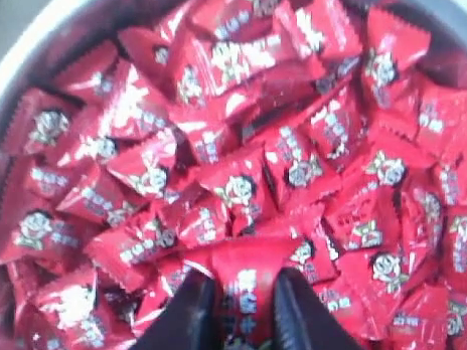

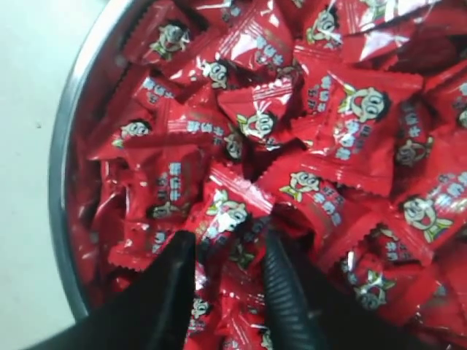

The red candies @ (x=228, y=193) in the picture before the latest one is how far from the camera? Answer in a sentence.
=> The z-distance from the camera to the red candies @ (x=228, y=193) in the picture before the latest one is 7.8in.
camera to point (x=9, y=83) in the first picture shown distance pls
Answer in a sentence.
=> Looking through the camera, point (x=9, y=83) in the first picture shown is about 7.3in away.
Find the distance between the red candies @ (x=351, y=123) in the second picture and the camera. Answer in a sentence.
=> The red candies @ (x=351, y=123) in the second picture appears at a camera distance of 4.8in.
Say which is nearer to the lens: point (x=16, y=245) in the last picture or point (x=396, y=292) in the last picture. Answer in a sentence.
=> Measured from the camera, the closer of point (x=16, y=245) in the last picture and point (x=396, y=292) in the last picture is point (x=396, y=292) in the last picture.
